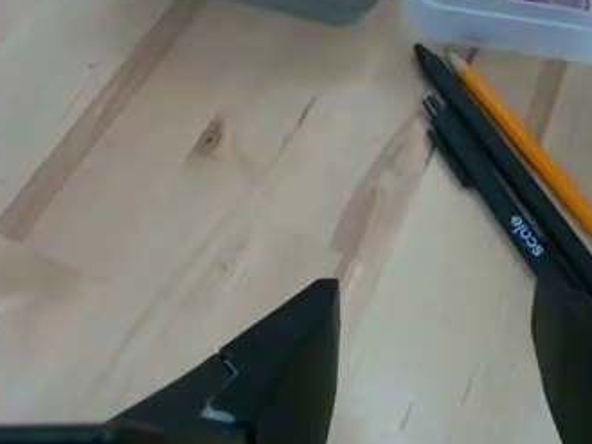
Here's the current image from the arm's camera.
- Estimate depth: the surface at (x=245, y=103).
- 0.248 m
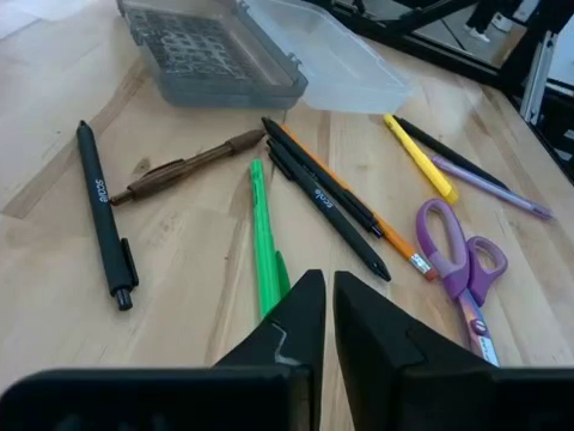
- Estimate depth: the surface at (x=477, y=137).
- 0.476 m
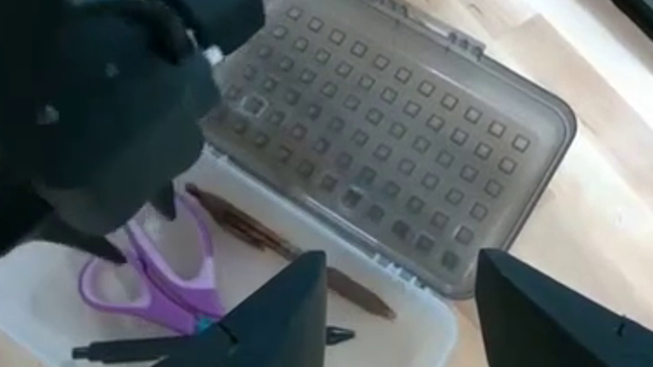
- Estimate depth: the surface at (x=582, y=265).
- 0.327 m
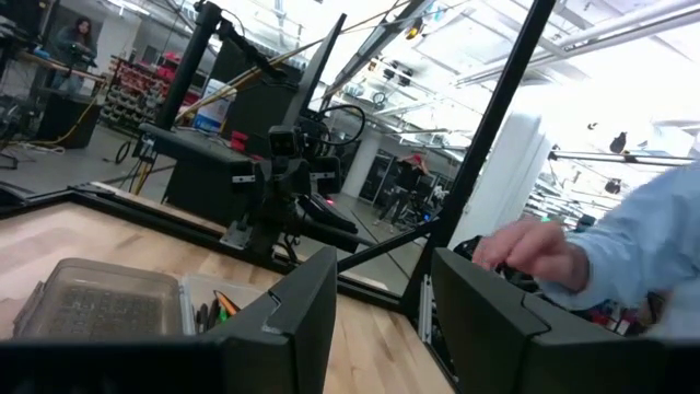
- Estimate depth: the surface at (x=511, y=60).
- 0.631 m
